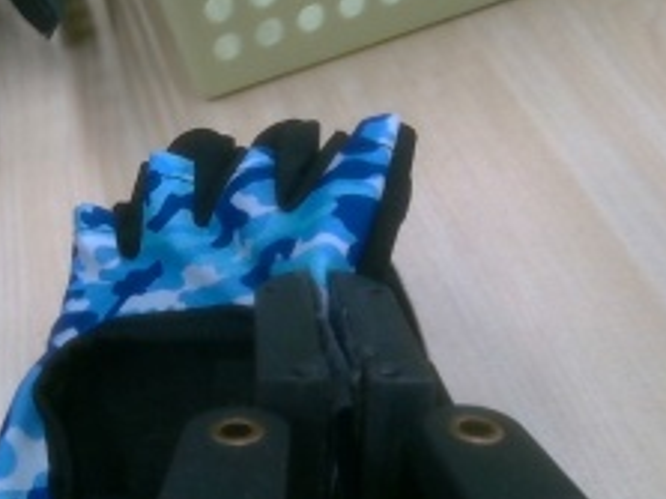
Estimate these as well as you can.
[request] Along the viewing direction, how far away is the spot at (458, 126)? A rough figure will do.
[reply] The camera is 9 inches from the spot at (458, 126).
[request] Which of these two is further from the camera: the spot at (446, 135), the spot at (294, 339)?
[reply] The spot at (446, 135) is further away.
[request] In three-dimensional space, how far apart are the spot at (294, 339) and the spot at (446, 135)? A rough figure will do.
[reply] I'd say 6 inches.
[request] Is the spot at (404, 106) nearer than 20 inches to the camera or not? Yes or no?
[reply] Yes.
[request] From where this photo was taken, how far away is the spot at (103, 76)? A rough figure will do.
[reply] The spot at (103, 76) sits about 10 inches away.
